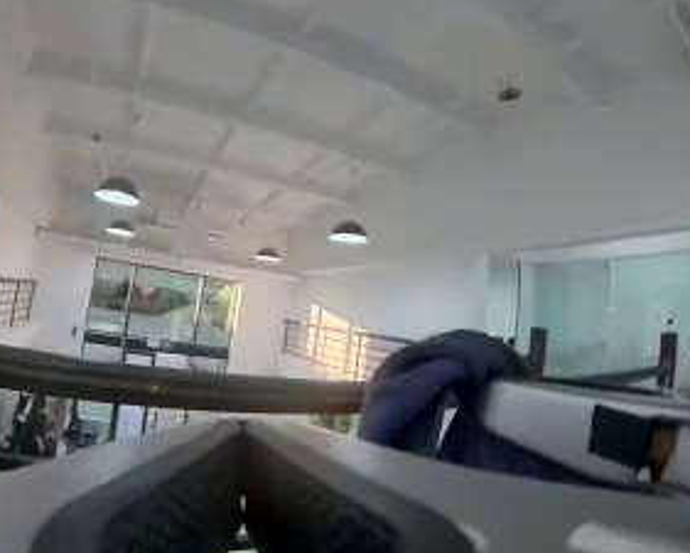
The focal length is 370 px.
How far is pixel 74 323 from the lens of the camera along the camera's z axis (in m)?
5.13

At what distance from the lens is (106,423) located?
5.83 meters

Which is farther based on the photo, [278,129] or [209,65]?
[278,129]

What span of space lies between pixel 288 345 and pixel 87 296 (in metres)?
3.71

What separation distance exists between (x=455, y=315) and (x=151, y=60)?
14.745 ft

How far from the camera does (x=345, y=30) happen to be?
2.68 metres

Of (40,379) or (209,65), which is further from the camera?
(209,65)

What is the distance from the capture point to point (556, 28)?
237.0 centimetres

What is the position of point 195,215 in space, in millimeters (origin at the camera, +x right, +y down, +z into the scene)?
(-2583, -1075, 6003)

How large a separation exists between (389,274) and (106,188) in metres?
4.05

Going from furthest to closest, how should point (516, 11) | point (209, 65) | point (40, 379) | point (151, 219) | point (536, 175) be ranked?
point (151, 219) → point (536, 175) → point (209, 65) → point (516, 11) → point (40, 379)

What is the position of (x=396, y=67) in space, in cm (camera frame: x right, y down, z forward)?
(53.7, -187.7, 314.7)

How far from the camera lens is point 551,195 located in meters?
3.52

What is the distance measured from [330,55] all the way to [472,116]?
1.75 meters

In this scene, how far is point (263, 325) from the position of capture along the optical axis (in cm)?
661.6

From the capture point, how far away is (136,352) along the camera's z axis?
220.11 inches

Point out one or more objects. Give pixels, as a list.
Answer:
- bunched cloth (435, 369)

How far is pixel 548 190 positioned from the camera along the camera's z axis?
3.54m
